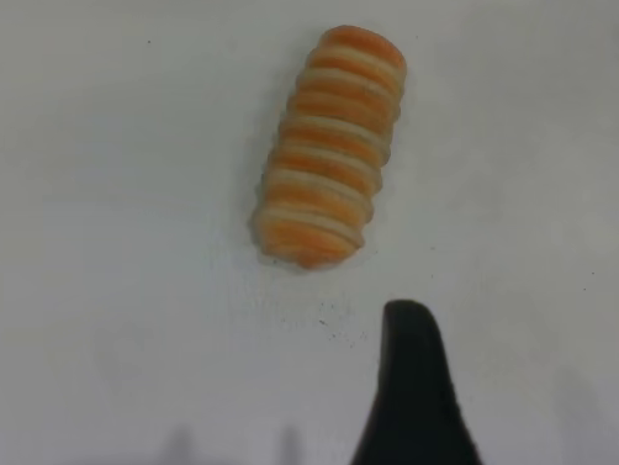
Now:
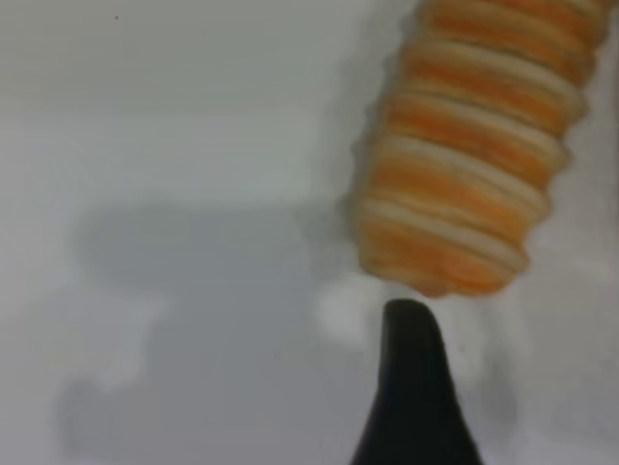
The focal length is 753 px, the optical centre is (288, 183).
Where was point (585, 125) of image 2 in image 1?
[398, 168]
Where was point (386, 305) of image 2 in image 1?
[282, 282]
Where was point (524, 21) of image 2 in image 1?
[345, 101]
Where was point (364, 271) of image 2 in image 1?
[263, 260]
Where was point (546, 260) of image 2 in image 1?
[382, 251]
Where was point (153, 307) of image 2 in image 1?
[130, 292]
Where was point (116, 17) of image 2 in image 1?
[100, 118]
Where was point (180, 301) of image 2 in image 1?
[147, 288]
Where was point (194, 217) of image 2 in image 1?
[154, 235]
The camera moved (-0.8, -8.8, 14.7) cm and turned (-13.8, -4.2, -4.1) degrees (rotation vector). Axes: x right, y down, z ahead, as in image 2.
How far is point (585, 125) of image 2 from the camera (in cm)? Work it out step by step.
Match in image 1: (398, 168)
Lens distortion: small
With the camera's turn undone = (398, 168) rotated by (13.8, 4.2, 4.1) degrees = (468, -9)
Shift in y = -9 - 125 = -134 px
Pixels from centre = -9 - 183 = -192 px
Depth = (focal length * move down - pixels from centre * move ahead) / shift = (753 * (-8.8) - (-192) * 14.7) / (-134) = (-6626.4 - (-2822.4)) / (-134) = -3804 / (-134) = 28.4 cm
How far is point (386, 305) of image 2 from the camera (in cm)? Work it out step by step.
Match in image 1: (282, 282)
Lens distortion: small
With the camera's turn undone = (282, 282) rotated by (13.8, 4.2, 4.1) degrees = (337, 101)
Shift in y = 101 - 305 = -204 px
Pixels from centre = 101 - 183 = -82 px
Depth = (focal length * move down - pixels from centre * move ahead) / shift = (753 * (-8.8) - (-82) * 14.7) / (-204) = (-6626.4 - (-1205.4)) / (-204) = -5421 / (-204) = 26.6 cm
